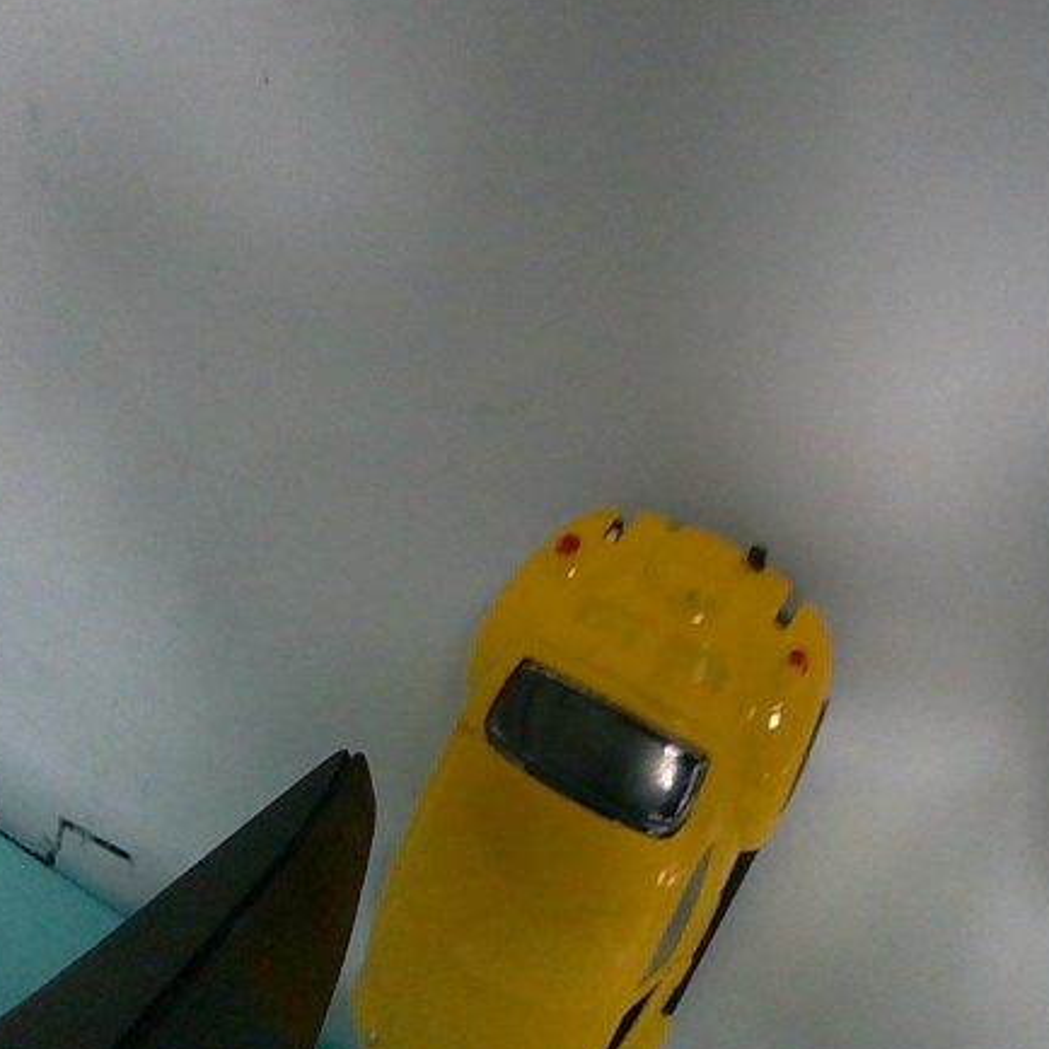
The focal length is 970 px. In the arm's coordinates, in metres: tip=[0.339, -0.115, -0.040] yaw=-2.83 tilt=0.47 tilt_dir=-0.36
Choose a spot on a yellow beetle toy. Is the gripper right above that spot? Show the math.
Yellow beetle toy: pixel (600, 859)
Where the gripper would land: (752, 746)
Offset right in the picture ≈ -0.014 m
Offset up in the picture ≈ -0.012 m
Picture right, in the arm's axes = (cos(yaw), sin(yaw)) = (cos(-2.83), sin(-2.83)) = (-0.952, -0.307)
Picture up, in the arm's axes = (-sin(yaw), cos(yaw)) = (0.307, -0.952)
Move = offset right × picture right + offset up × picture up = -0.014 × (-0.952, -0.307) + (-0.012) × (0.307, -0.952) = (0.010, 0.016) m
Target = tip + move = (0.339, -0.115) + (0.010, 0.016) = (0.349, -0.099) m
Length of the move = √(0.010² + 0.016²) = 0.019 m
Lined up (within 0.02 m)? 0.019 < 0.02, so yes
